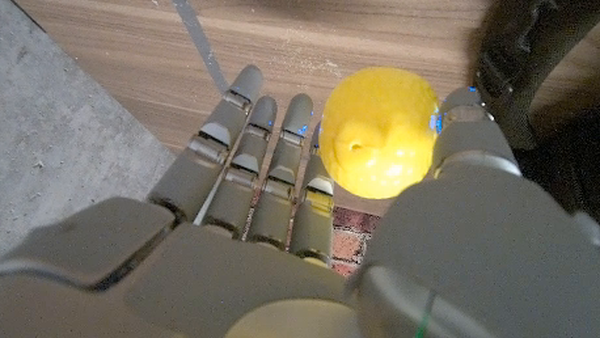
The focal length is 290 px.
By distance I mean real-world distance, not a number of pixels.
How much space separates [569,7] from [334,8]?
13.7 cm

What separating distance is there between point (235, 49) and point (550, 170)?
1.022ft

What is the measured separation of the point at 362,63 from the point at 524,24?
0.124 metres

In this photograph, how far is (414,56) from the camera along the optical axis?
25.0 centimetres

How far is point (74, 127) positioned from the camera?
40.6 centimetres

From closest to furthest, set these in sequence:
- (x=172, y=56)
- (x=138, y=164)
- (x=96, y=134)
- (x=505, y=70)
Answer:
(x=505, y=70), (x=172, y=56), (x=96, y=134), (x=138, y=164)

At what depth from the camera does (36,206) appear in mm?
373

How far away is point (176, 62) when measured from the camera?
0.336m

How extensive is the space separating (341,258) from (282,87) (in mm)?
494

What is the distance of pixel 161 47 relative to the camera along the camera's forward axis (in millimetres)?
318

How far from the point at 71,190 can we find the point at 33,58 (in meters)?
0.172

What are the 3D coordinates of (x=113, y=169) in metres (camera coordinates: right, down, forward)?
(-0.318, 0.001, 0.487)

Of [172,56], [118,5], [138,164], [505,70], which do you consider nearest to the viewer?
[505,70]

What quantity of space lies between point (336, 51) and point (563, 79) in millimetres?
181

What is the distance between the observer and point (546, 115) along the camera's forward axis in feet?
0.909

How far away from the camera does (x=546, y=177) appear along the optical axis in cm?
27.1

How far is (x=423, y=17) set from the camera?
0.217 meters

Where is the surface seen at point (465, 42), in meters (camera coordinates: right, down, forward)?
(0.126, -0.088, 0.227)

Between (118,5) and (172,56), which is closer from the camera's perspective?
(118,5)

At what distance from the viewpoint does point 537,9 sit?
0.159 m

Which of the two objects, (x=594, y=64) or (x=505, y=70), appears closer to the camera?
(x=505, y=70)

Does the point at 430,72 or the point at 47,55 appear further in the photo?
the point at 47,55

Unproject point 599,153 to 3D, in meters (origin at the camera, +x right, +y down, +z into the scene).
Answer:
(0.225, -0.010, 0.226)
